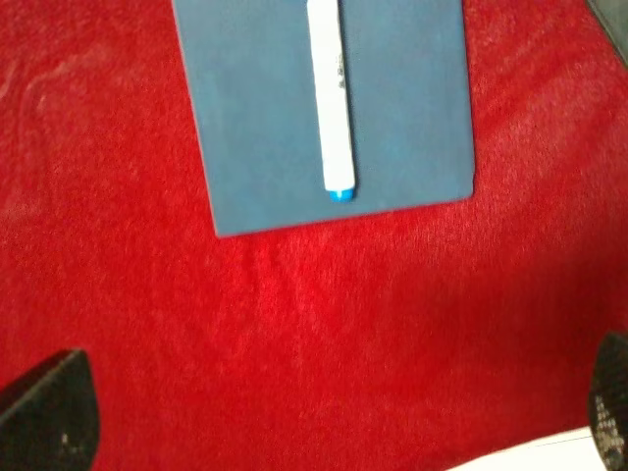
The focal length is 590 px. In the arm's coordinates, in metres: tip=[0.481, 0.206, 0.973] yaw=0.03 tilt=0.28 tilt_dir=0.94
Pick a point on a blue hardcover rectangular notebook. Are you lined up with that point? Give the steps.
Blue hardcover rectangular notebook: at (247, 56)
Spot straight below the gripper: (257, 221)
Offset right in the image ≈ -0.002 m
Offset up in the image ≈ 0.089 m
Image right, in the arm's axes = (cos(yaw), sin(yaw)) = (cos(0.03), sin(0.03)) = (1.000, 0.030)
Image up, in the arm's axes = (-sin(yaw), cos(yaw)) = (-0.030, 1.000)
Move = offset right × image right + offset up × image up = -0.002 × (1.000, 0.030) + 0.089 × (-0.030, 1.000) = (-0.005, 0.089) m
Goal = tip + move = (0.481, 0.206) + (-0.005, 0.089) = (0.476, 0.295) m
Distance to move = √((-0.005)² + 0.089²) = 0.089 m
Lined up (within 0.02 m)? 0.089 ≥ 0.02, so no
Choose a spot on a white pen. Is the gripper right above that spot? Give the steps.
White pen: at (339, 183)
Spot straight below the gripper: (257, 221)
Offset right in the image ≈ 0.044 m
Offset up in the image ≈ 0.022 m
Image right, in the arm's axes = (cos(yaw), sin(yaw)) = (cos(0.03), sin(0.03)) = (1.000, 0.030)
Image up, in the arm's axes = (-sin(yaw), cos(yaw)) = (-0.030, 1.000)
Move = offset right × image right + offset up × image up = 0.044 × (1.000, 0.030) + 0.022 × (-0.030, 1.000) = (0.043, 0.023) m
Goal = tip + move = (0.481, 0.206) + (0.043, 0.023) = (0.524, 0.229) m
Distance to move = √(0.043² + 0.023²) = 0.049 m
Lined up (within 0.02 m)? 0.049 ≥ 0.02, so no
